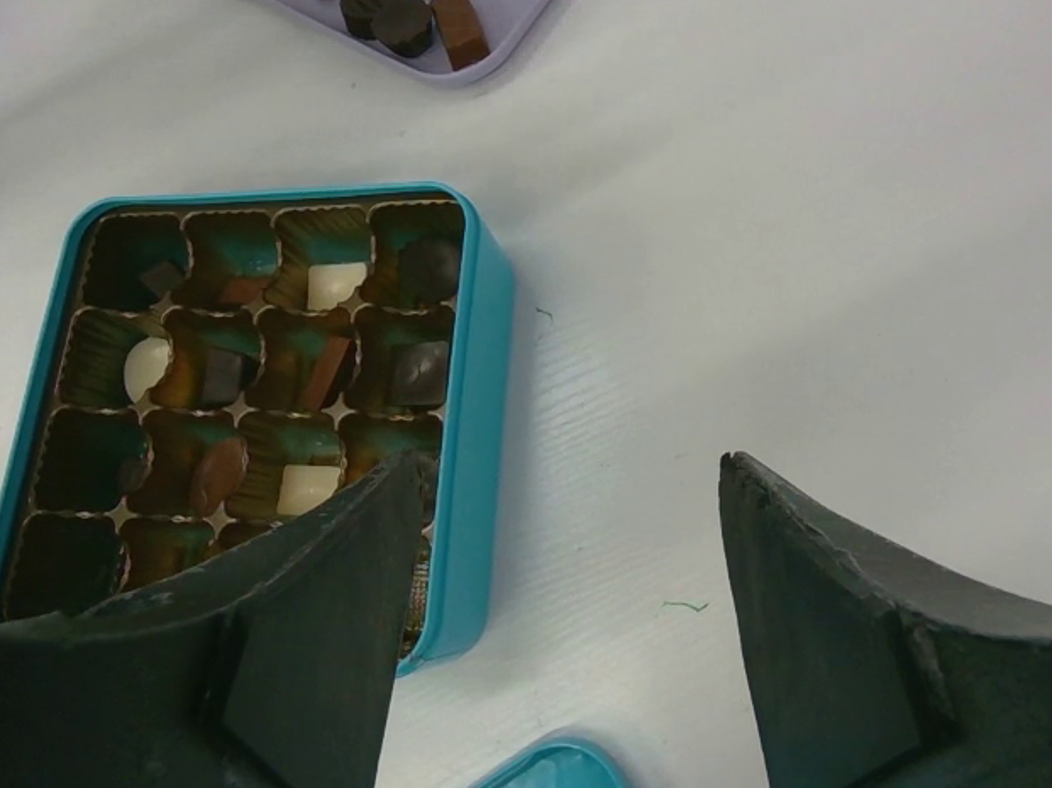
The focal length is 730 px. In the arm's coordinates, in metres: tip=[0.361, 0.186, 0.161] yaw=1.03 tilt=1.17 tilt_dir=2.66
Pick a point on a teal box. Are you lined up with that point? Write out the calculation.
Teal box: pixel (92, 432)
Going straight down, the gripper lands at: (627, 529)
Gap right in the picture ≈ -0.218 m
Gap up in the picture ≈ 0.039 m
Picture right, in the arm's axes = (cos(yaw), sin(yaw)) = (cos(1.03), sin(1.03)) = (0.515, 0.857)
Picture up, in the arm's axes = (-sin(yaw), cos(yaw)) = (-0.857, 0.515)
Move = gap right × picture right + gap up × picture up = -0.218 × (0.515, 0.857) + 0.039 × (-0.857, 0.515) = (-0.146, -0.167) m
Goal = tip + move = (0.361, 0.186) + (-0.146, -0.167) = (0.215, 0.019) m
Length of the move = √((-0.146)² + (-0.167)²) = 0.222 m
Lined up (within 0.02 m)? 0.222 ≥ 0.02, so no
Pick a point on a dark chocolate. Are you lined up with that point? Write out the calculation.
Dark chocolate: pixel (402, 21)
Going straight down, the gripper lands at: (627, 529)
Gap right in the picture ≈ -0.103 m
Gap up in the picture ≈ 0.243 m
Picture right, in the arm's axes = (cos(yaw), sin(yaw)) = (cos(1.03), sin(1.03)) = (0.515, 0.857)
Picture up, in the arm's axes = (-sin(yaw), cos(yaw)) = (-0.857, 0.515)
Move = gap right × picture right + gap up × picture up = -0.103 × (0.515, 0.857) + 0.243 × (-0.857, 0.515) = (-0.261, 0.037) m
Goal = tip + move = (0.361, 0.186) + (-0.261, 0.037) = (0.100, 0.223) m
Length of the move = √((-0.261)² + 0.037²) = 0.264 m
Lined up (within 0.02 m)? 0.264 ≥ 0.02, so no
